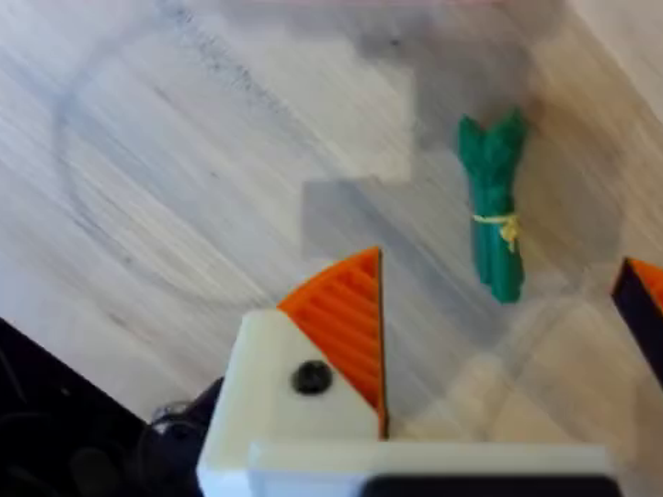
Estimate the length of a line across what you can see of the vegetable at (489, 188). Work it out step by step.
Actual span ≈ 9.0 cm
Edge pixels: (488, 287), (491, 125)
Apparent span = sqrt((491 - 488)^2 + (287 - 125)^2) = 162 px
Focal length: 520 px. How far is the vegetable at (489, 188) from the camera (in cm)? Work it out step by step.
Distance = focal length * actual span / apparent span = 520 * 9.0 / 162 = 28.9 cm
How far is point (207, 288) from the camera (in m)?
0.315
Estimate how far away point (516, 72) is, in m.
0.271
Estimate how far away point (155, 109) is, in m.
0.278
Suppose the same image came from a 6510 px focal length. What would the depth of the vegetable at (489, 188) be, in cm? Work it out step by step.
Distance = focal length * actual span / apparent span = 6510 * 9.0 / 162 = 361.7 cm
